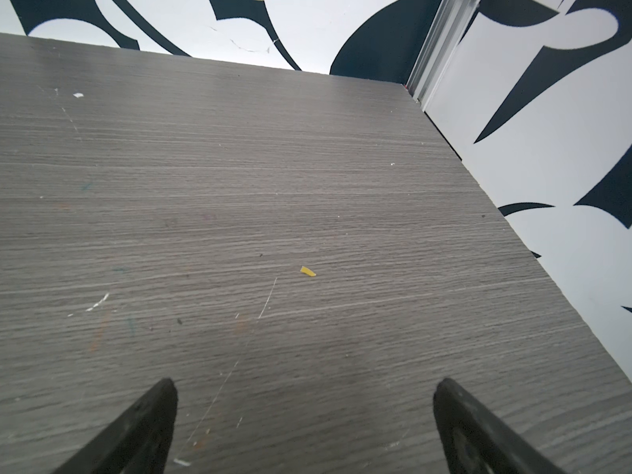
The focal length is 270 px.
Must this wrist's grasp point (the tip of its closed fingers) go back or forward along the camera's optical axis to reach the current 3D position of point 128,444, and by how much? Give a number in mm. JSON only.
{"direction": "back", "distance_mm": 34}

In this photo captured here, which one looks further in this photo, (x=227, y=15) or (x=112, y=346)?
(x=227, y=15)

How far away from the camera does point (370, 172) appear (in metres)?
0.276

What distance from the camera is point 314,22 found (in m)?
0.373

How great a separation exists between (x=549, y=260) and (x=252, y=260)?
1.060 ft

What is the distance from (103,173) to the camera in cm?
19.7

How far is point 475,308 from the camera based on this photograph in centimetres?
19.8

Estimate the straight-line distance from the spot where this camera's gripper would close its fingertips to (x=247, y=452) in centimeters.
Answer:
5.3

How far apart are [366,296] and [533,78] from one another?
31.9 cm

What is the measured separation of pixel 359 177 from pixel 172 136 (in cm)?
18.0

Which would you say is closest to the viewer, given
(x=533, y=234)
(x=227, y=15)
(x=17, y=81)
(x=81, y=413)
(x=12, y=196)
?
(x=81, y=413)

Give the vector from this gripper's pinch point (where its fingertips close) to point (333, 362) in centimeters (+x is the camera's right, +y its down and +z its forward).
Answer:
(1.3, 1.5, 5.6)

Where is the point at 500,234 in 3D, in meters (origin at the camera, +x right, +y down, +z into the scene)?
(0.173, -0.002, 0.256)

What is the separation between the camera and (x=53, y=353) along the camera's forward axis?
123mm

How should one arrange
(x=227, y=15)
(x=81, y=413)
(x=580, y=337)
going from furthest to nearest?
1. (x=227, y=15)
2. (x=580, y=337)
3. (x=81, y=413)

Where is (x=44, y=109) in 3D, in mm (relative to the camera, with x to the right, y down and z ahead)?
(-239, -106, 227)

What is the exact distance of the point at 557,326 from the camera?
0.204 meters

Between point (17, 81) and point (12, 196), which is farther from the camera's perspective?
point (17, 81)

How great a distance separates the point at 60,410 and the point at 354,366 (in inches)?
5.50

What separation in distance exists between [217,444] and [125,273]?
0.104 meters

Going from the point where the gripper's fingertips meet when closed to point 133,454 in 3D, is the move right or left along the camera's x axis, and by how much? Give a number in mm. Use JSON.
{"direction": "left", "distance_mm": 40}

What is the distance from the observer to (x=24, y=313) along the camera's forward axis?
0.429 feet

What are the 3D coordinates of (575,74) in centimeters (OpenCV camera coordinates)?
(25.5, -15.0, 27.3)

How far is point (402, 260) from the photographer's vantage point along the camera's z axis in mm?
211

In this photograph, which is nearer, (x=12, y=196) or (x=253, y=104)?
(x=12, y=196)

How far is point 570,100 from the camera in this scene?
278mm

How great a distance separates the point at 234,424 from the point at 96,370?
0.232 feet
